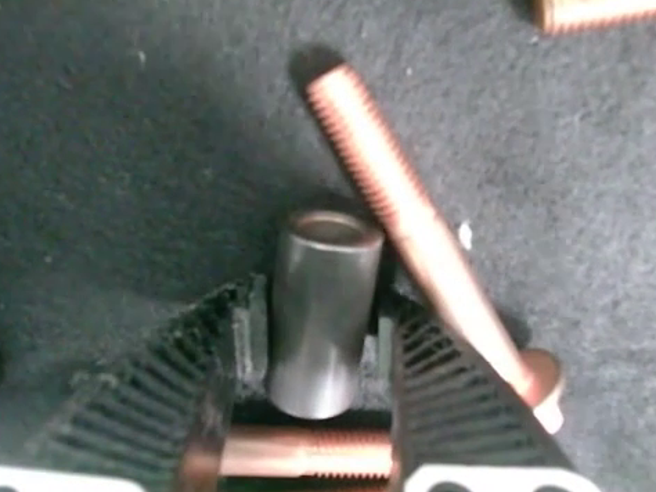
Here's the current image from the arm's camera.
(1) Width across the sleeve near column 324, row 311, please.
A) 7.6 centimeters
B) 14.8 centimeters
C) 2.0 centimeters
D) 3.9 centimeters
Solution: C
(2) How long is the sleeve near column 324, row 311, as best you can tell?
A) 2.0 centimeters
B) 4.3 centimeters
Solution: B
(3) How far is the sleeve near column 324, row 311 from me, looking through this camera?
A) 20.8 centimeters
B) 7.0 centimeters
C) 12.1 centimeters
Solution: C
